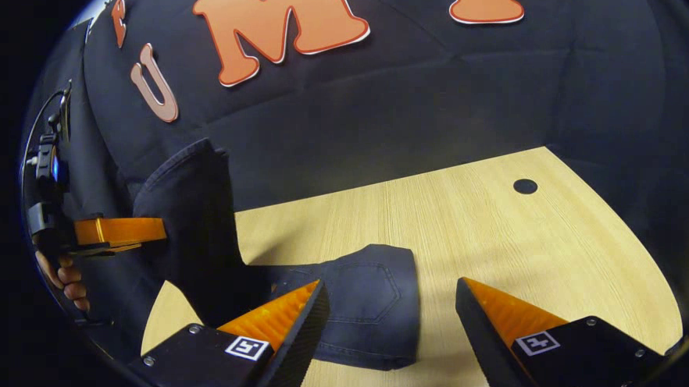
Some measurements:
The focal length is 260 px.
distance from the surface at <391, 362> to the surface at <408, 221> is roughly twelve inches
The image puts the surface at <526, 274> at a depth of eleven inches.
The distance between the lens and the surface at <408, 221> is nineteen inches.
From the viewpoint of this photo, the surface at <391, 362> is nine inches away.
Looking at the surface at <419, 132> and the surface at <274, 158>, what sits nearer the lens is the surface at <419, 132>.
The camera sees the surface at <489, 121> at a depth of eighteen inches.
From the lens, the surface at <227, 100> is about twenty inches away.
